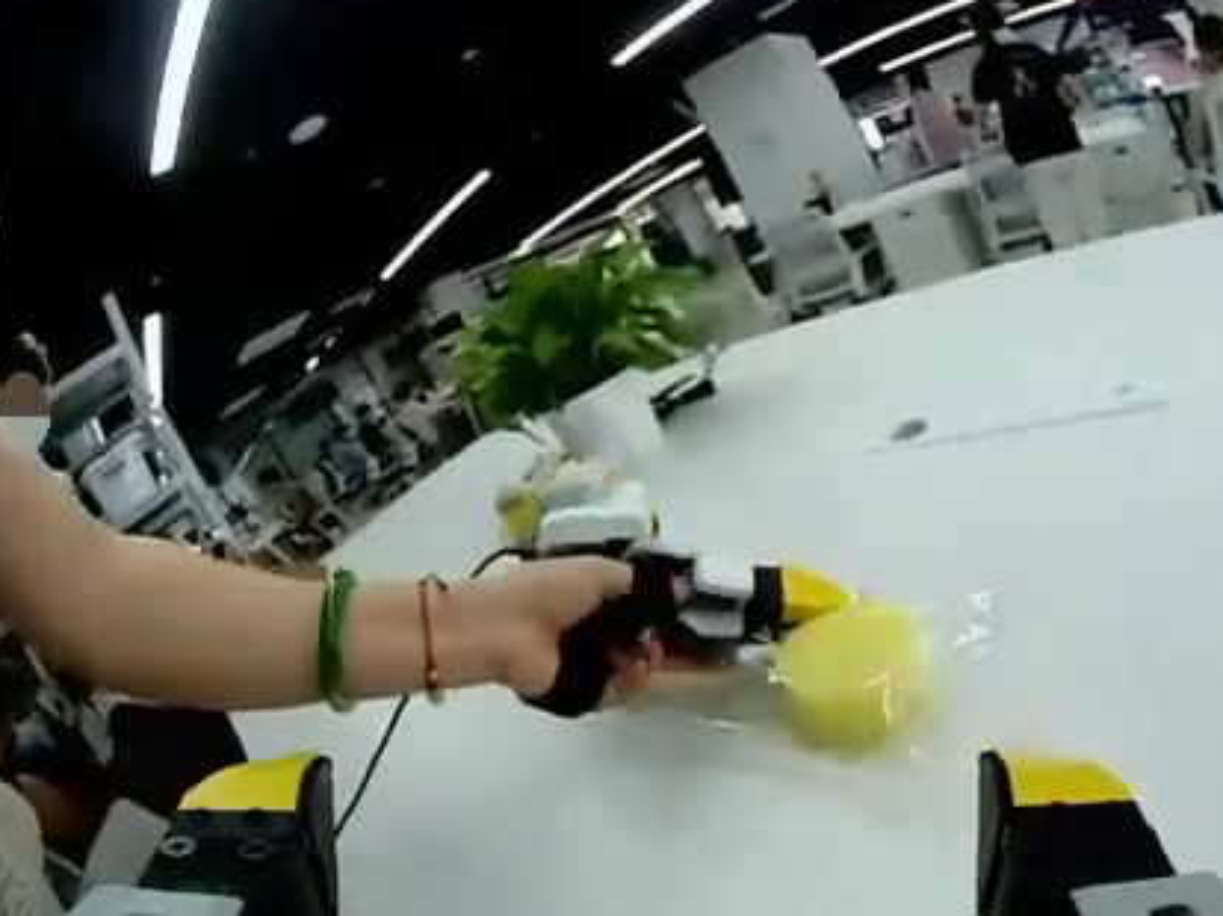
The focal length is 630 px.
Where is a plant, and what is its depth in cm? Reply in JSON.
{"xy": [574, 323], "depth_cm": 80.1}
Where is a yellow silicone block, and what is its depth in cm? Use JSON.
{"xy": [849, 669], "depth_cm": 28.8}
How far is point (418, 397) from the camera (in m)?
5.62
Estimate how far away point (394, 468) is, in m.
5.62
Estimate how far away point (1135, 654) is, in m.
0.23
